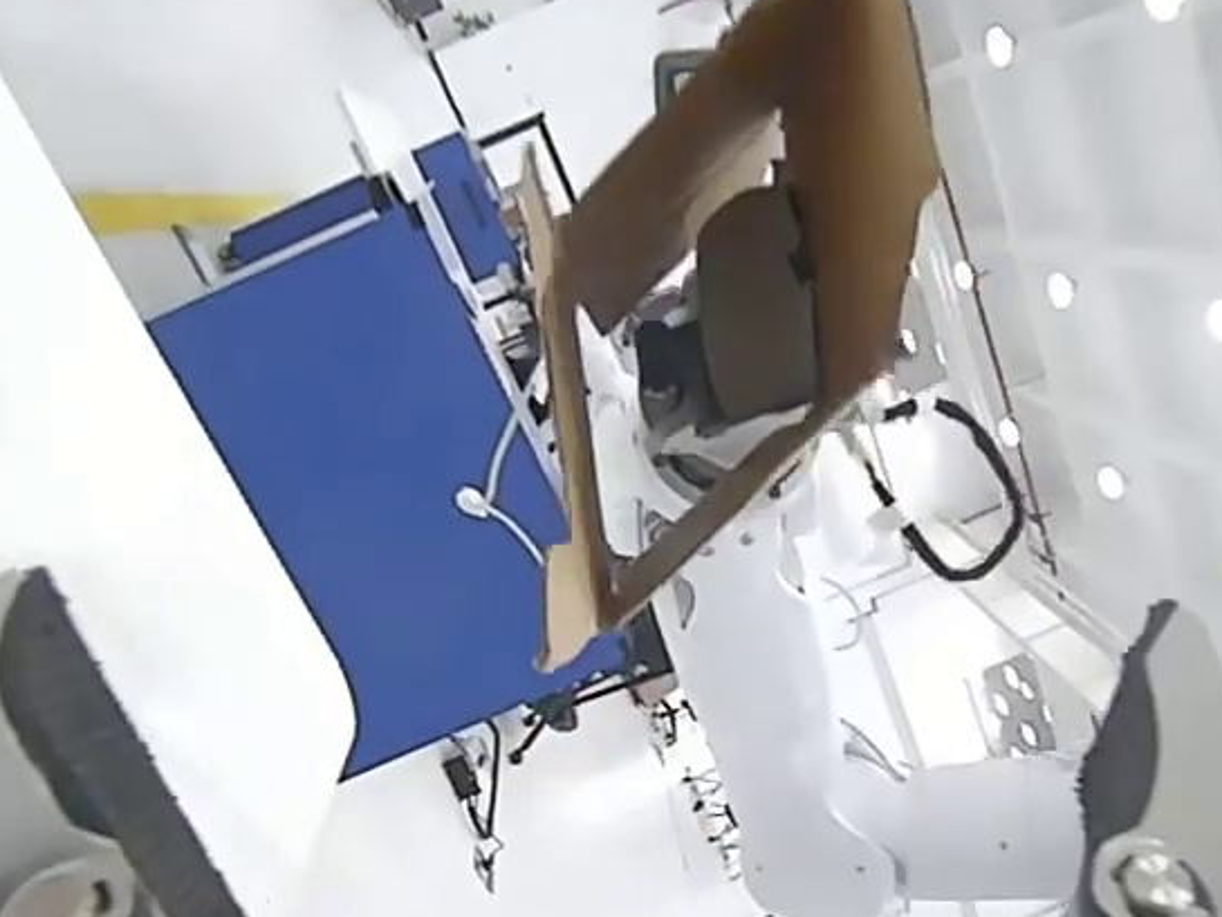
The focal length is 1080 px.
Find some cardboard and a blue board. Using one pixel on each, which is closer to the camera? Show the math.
Cardboard: at (828, 59), depth ≈ 21.5 cm
Blue board: at (339, 380), depth ≈ 120.2 cm
Comparison: 21.5 < 120.2
Closer: cardboard
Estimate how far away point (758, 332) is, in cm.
28.6
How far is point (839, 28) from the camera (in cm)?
20.6
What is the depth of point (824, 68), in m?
0.218
